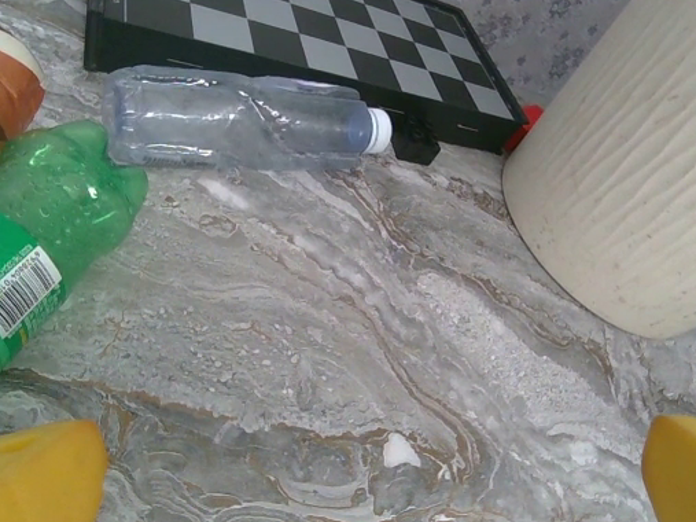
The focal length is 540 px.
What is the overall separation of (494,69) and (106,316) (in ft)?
1.391

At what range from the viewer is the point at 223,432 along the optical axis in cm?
24.6

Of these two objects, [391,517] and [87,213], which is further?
[391,517]

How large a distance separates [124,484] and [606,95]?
14.47 inches

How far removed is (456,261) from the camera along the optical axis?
386 mm

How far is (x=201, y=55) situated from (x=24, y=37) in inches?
4.20

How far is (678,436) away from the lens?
0.271 feet

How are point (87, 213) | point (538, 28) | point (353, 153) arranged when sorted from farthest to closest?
1. point (538, 28)
2. point (353, 153)
3. point (87, 213)

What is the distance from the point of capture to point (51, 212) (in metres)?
0.209

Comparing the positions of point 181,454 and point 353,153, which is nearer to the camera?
point 181,454

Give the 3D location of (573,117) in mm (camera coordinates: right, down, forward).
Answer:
(168, -107, 393)

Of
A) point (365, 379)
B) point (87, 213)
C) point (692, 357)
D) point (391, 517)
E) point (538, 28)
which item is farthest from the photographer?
point (538, 28)

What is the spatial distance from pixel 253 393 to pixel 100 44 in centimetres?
23.0

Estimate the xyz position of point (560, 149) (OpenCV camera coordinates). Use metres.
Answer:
(0.162, -0.085, 0.401)

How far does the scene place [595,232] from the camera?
384 mm

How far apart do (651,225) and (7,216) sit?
36.4 cm

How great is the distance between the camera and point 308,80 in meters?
0.379

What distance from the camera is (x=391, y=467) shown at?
0.271 meters

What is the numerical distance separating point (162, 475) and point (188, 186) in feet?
0.538

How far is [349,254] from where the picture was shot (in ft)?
1.130

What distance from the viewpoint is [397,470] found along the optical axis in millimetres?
271

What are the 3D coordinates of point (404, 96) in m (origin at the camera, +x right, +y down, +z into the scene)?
(0.044, -0.128, 0.414)

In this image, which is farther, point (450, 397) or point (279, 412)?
point (450, 397)
